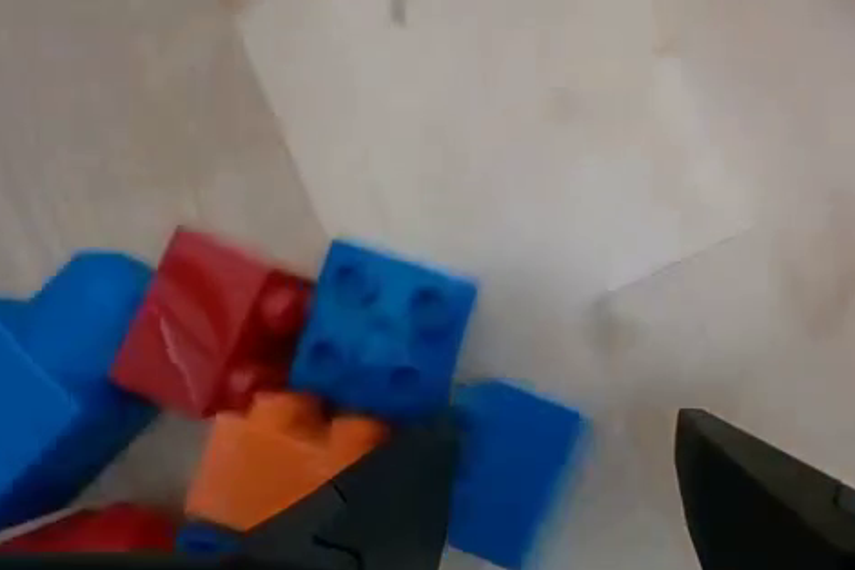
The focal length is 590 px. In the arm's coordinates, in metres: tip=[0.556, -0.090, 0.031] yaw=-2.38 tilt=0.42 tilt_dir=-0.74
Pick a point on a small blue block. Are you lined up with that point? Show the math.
Small blue block: pixel (511, 476)
Where the gripper would land: (565, 426)
Error right in the image ≈ -0.010 m
Error up in the image ≈ -0.009 m
Image right, in the arm's axes = (cos(yaw), sin(yaw)) = (cos(-2.38), sin(-2.38)) = (-0.724, -0.690)
Image up, in the arm's axes = (-sin(yaw), cos(yaw)) = (0.690, -0.724)
Move = error right * image right + error up * image up = -0.010 * (-0.724, -0.690) + (-0.009) * (0.690, -0.724) = (0.001, 0.013) m
Goal = tip + move = (0.556, -0.090) + (0.001, 0.013) = (0.557, -0.077) m
Length of the move = sqrt(0.001^2 + 0.013^2) = 0.013 m
Lined up (within 0.02 m)? 0.013 < 0.02, so yes
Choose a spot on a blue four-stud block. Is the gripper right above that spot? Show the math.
Blue four-stud block: pixel (385, 327)
Where the gripper would land: (565, 426)
Error right in the image ≈ -0.036 m
Error up in the image ≈ 0.019 m
Image right, in the arm's axes = (cos(yaw), sin(yaw)) = (cos(-2.38), sin(-2.38)) = (-0.724, -0.690)
Image up, in the arm's axes = (-sin(yaw), cos(yaw)) = (0.690, -0.724)
Move = error right * image right + error up * image up = -0.036 * (-0.724, -0.690) + 0.019 * (0.690, -0.724) = (0.039, 0.011) m
Goal = tip + move = (0.556, -0.090) + (0.039, 0.011) = (0.595, -0.079) m
Length of the move = sqrt(0.039^2 + 0.011^2) = 0.041 m
Lined up (within 0.02 m)? 0.041 >= 0.02, so no
